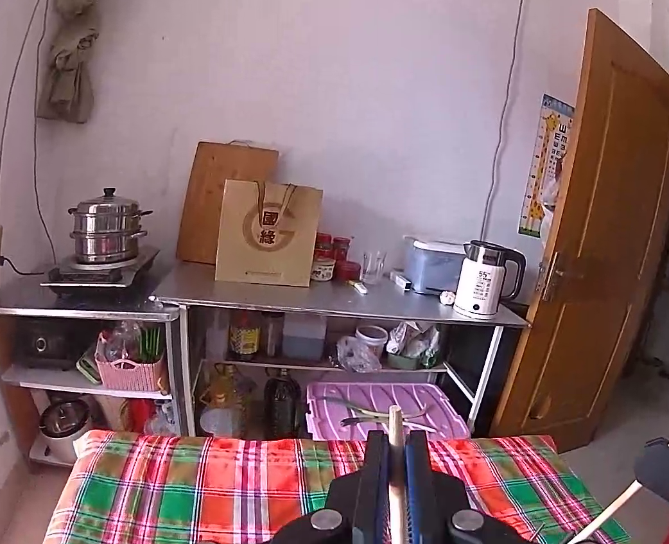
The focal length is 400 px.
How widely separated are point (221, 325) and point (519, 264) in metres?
1.058

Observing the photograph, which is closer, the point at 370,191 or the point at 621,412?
the point at 370,191

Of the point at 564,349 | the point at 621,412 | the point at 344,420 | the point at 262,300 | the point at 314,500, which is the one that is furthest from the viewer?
the point at 621,412

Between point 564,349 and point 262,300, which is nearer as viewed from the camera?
point 262,300

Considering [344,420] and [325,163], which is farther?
[325,163]

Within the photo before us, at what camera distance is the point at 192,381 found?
46.01 inches

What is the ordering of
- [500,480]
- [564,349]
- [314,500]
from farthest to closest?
1. [564,349]
2. [500,480]
3. [314,500]

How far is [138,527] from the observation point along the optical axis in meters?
0.349

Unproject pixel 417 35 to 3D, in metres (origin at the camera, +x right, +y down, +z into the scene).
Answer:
(0.285, -0.986, 1.383)

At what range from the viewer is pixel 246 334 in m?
1.422

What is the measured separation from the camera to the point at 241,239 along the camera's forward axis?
3.987ft

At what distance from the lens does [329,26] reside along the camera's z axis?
133.7cm

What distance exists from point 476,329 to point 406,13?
133.9cm

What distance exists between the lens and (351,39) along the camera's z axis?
136.4cm

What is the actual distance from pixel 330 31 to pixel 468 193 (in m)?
0.884

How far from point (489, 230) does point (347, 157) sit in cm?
69.4

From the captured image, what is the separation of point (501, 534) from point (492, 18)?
188.2 centimetres

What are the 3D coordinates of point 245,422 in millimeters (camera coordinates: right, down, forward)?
(-373, 586, 1481)

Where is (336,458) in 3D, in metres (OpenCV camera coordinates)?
(-0.003, 0.266, 0.523)

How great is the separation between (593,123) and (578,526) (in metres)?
1.284

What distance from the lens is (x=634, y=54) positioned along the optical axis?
1065 millimetres

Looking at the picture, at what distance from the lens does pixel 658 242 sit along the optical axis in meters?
1.377

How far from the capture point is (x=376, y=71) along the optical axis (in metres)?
1.411
